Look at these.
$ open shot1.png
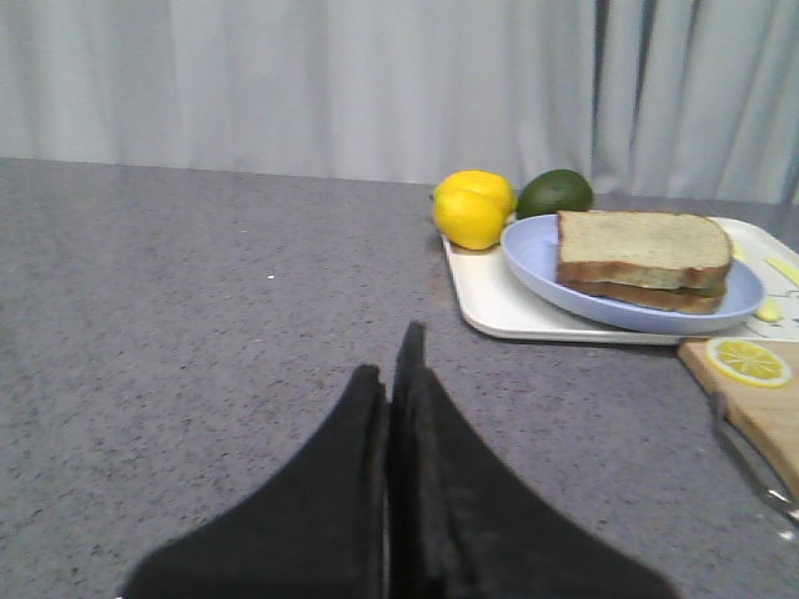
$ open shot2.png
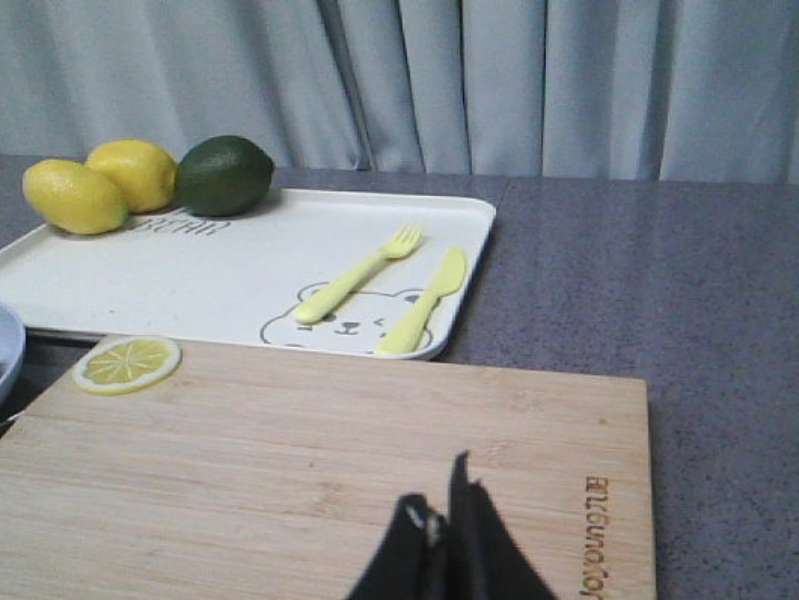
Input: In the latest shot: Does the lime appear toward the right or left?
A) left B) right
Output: A
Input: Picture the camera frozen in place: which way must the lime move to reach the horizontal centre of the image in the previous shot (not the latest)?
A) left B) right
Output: A
